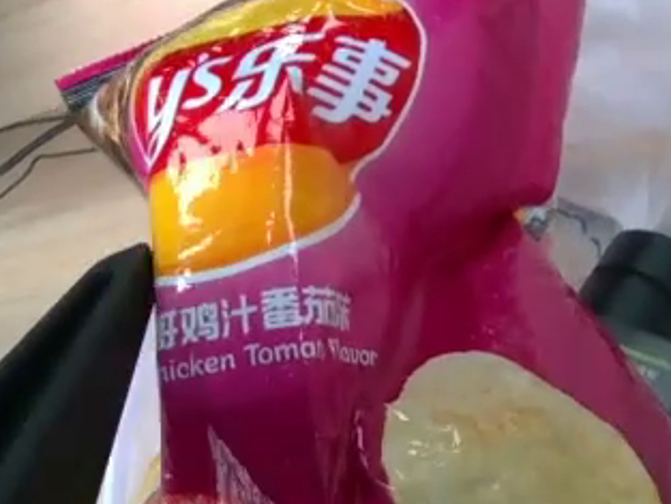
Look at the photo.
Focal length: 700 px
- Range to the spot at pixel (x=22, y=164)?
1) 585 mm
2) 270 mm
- 1)
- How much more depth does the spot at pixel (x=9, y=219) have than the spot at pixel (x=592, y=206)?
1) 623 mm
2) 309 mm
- 2)
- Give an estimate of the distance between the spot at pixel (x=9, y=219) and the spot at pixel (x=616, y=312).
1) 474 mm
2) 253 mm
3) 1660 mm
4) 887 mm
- 1)
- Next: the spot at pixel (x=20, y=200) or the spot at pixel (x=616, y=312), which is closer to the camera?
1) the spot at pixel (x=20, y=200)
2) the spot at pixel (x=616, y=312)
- 2)
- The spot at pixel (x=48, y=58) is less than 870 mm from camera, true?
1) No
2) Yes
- 2)
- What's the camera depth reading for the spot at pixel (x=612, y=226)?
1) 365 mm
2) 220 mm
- 2)
